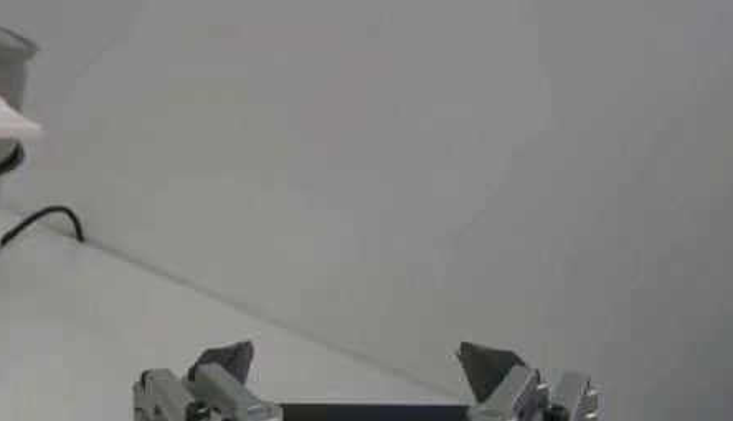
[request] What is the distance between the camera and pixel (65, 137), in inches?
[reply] 24.1 in
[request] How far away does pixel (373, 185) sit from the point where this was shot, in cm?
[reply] 54.5 cm
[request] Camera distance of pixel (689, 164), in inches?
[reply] 19.1 in
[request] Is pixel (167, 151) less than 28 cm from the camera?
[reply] no
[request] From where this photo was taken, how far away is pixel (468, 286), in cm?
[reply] 53.9 cm
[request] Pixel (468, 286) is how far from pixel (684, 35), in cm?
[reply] 28.2 cm
